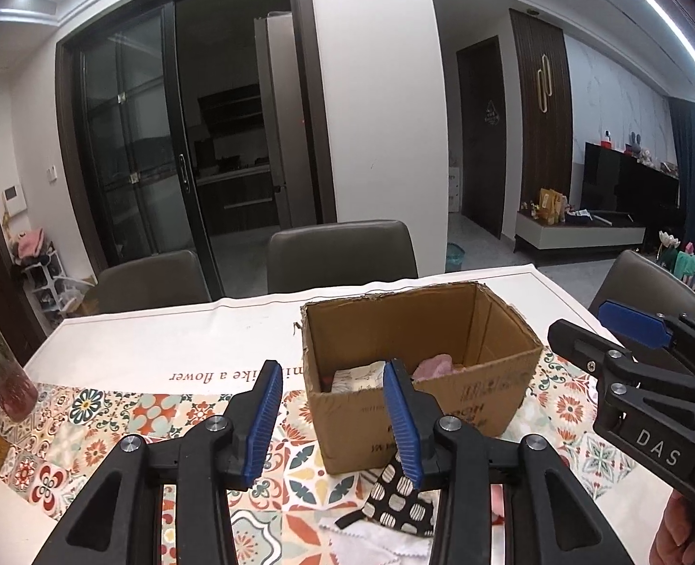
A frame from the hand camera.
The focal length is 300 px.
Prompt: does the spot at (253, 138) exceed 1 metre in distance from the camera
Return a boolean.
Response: true

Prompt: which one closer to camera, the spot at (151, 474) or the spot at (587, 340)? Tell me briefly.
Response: Looks like the spot at (151, 474).

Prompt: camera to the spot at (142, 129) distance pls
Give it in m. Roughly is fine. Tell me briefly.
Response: 1.17 metres or so.

